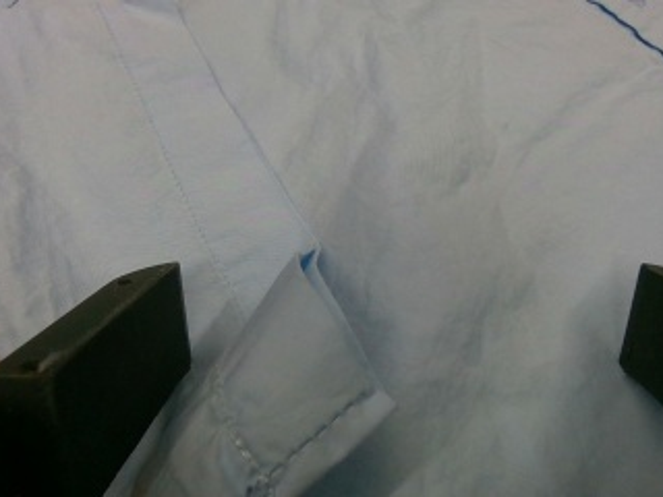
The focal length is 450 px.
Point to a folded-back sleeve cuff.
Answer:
[303, 363]

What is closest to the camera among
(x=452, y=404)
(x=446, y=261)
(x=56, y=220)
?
(x=452, y=404)

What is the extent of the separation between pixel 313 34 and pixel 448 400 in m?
0.155

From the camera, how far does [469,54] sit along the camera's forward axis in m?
0.178

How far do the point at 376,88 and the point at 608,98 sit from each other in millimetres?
89

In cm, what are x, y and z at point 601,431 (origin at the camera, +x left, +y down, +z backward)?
(-5.7, 3.9, -9.1)

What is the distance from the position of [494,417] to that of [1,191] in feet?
0.573

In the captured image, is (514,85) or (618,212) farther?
(514,85)

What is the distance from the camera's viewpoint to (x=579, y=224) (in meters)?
0.141

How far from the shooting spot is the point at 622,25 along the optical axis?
18.0 centimetres

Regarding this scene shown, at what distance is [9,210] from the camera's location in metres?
0.158

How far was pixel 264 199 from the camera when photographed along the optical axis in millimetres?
155

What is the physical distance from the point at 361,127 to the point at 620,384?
11.4cm

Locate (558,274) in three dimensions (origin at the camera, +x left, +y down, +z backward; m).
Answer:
(-0.062, 0.007, -0.118)

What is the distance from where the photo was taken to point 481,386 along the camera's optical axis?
10.4 cm

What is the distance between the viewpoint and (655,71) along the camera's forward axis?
0.168 meters

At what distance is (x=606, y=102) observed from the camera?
0.162m

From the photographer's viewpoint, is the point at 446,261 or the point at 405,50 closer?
the point at 446,261
